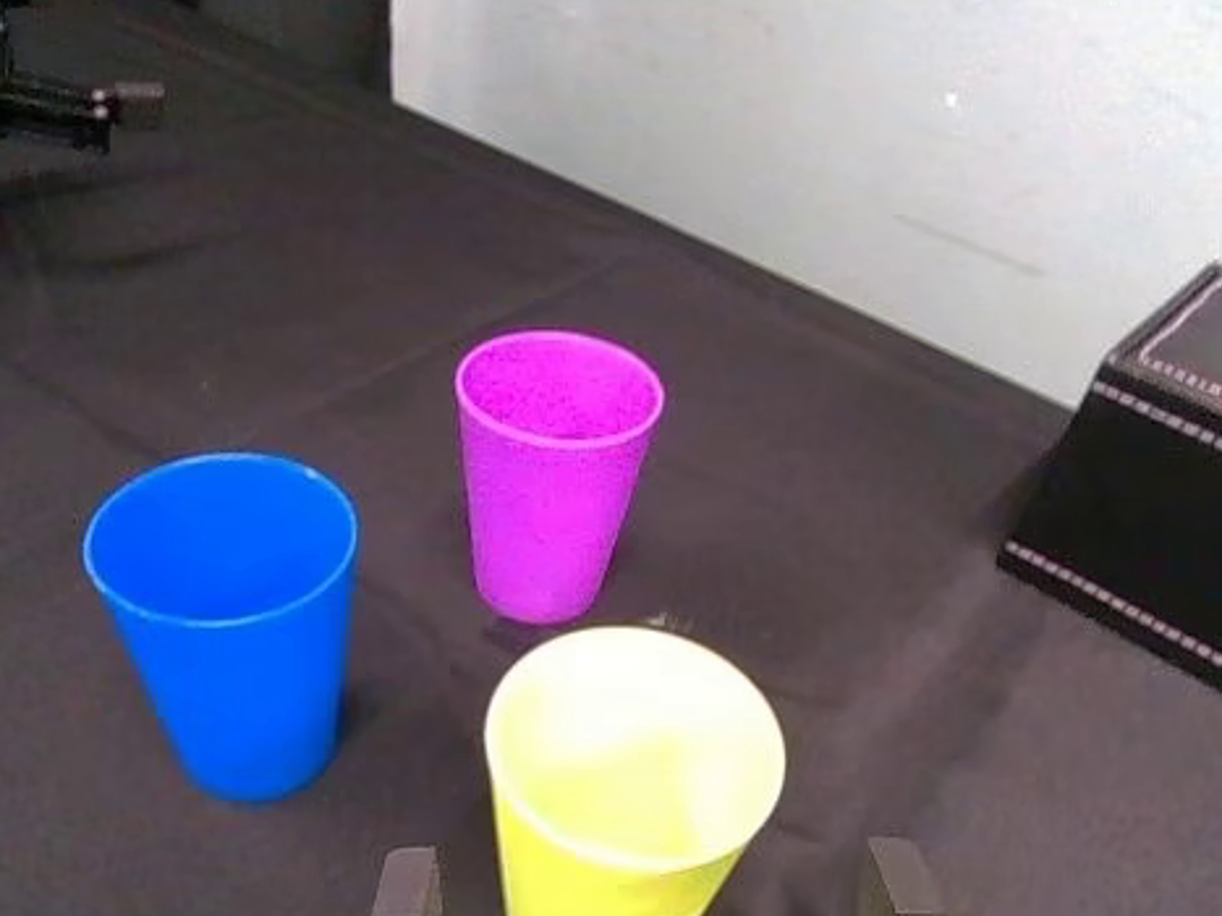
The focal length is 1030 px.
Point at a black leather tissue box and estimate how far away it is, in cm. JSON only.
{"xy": [1218, 511], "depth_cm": 34.2}
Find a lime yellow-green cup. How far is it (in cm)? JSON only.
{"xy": [637, 749], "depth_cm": 25.5}
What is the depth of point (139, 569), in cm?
26.4
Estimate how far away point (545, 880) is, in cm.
21.3
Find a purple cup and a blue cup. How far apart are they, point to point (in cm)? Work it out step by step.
Purple cup: at (561, 406), depth ~ 35.4 cm
Blue cup: at (218, 558), depth ~ 28.8 cm
Difference in the image plane ~ 10.9 cm
Depth difference = 35.4 - 28.8 = 6.6 cm
Total distance = sqrt(difference in the image plane**2 + depth difference**2) = sqrt(10.9**2 + 6.6**2) = 12.7 cm
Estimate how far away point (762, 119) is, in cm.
81.7
